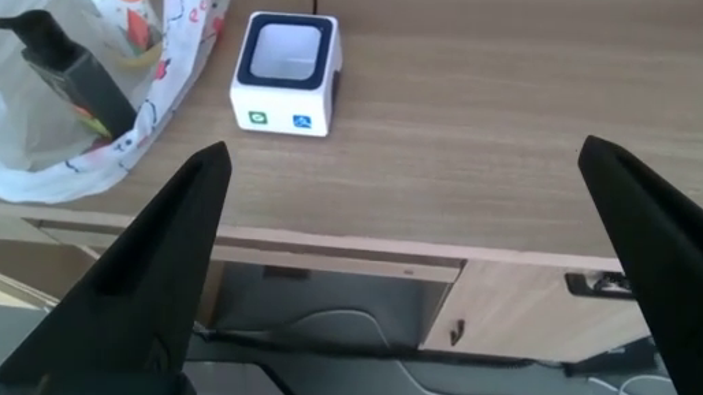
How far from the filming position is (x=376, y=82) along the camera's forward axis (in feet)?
1.629

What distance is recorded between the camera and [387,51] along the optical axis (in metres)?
0.521

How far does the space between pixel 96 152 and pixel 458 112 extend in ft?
1.155

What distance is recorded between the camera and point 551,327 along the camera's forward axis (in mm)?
691

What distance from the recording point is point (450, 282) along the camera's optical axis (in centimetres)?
57.7

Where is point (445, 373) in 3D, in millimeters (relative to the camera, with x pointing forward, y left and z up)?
(1062, -222, -413)

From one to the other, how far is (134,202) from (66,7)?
0.260 m

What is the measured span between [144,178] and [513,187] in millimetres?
357

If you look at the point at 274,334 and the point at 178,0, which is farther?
the point at 274,334

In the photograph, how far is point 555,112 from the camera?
0.472 m

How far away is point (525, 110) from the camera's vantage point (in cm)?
47.4

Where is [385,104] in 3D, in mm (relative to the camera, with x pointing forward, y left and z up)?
(482, -37, 101)

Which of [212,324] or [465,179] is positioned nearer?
[465,179]

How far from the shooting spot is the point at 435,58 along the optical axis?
20.25 inches

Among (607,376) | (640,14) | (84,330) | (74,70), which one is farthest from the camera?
(607,376)

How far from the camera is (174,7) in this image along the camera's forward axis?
459 mm

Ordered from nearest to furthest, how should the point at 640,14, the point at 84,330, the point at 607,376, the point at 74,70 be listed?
the point at 84,330 → the point at 74,70 → the point at 640,14 → the point at 607,376

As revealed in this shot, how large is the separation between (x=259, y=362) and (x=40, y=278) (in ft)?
1.578

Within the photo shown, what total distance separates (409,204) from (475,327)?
39.9cm

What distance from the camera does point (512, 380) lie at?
104.9 cm

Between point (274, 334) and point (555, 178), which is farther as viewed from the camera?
point (274, 334)

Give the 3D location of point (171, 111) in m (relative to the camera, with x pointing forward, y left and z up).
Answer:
(0.469, 0.186, 0.090)

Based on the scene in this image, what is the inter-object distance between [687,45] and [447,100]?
1.025ft
